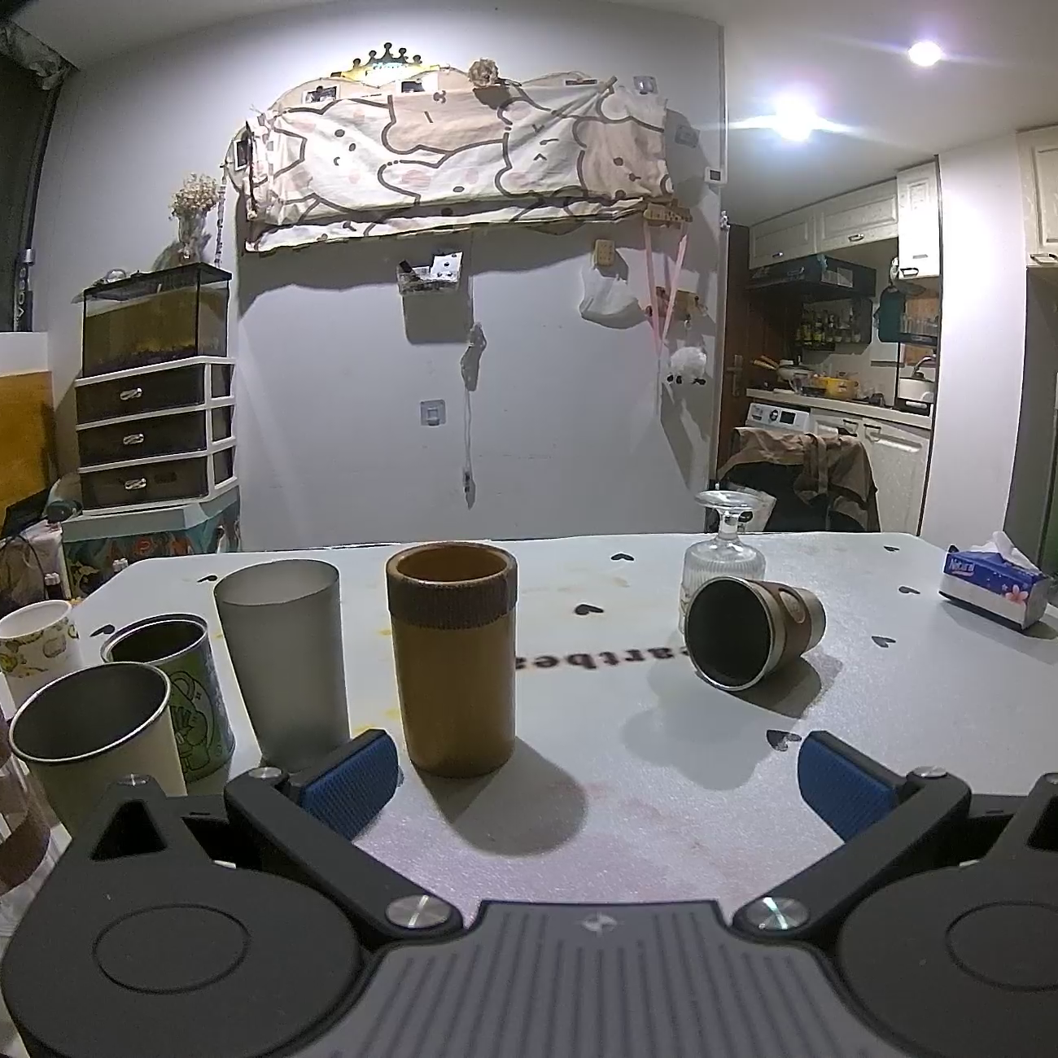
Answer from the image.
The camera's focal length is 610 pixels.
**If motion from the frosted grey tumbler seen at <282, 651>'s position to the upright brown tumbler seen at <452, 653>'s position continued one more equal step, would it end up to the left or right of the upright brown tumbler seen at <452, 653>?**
Right.

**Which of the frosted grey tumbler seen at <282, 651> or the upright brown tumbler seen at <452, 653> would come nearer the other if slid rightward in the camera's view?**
The frosted grey tumbler.

